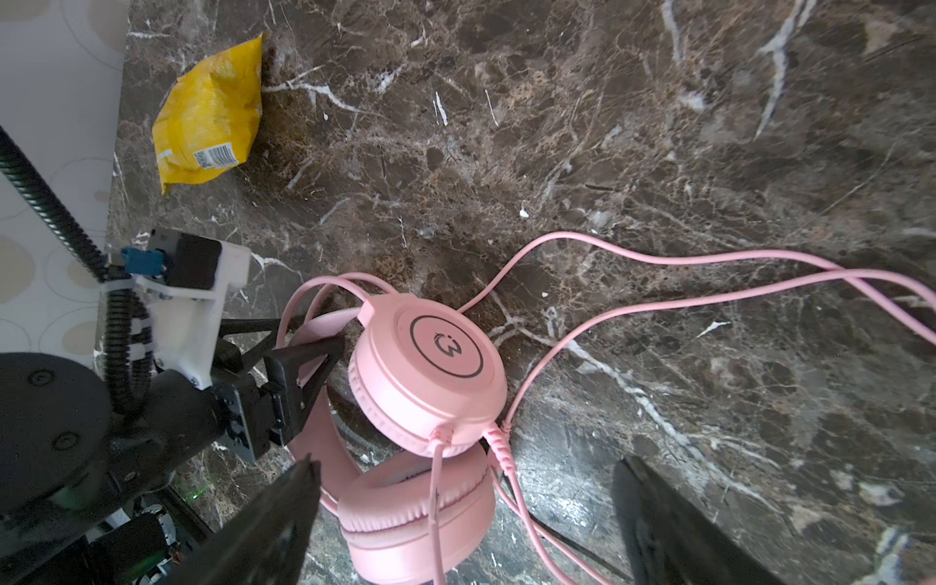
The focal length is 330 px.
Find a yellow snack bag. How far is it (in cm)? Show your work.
Location: (206, 125)
Edges: (159, 112), (261, 113)
Apparent size = sqrt((261 - 159)^2 + (113 - 112)^2) = 102 px
Real size ≈ 9.2 cm
Distance = focal length * real size / apparent size = 330 * 9.2 / 102 = 29.8 cm
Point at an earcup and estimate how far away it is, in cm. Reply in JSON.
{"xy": [385, 502], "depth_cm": 18.7}
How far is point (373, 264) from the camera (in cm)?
29.1
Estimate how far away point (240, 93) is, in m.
0.30
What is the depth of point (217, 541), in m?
0.07
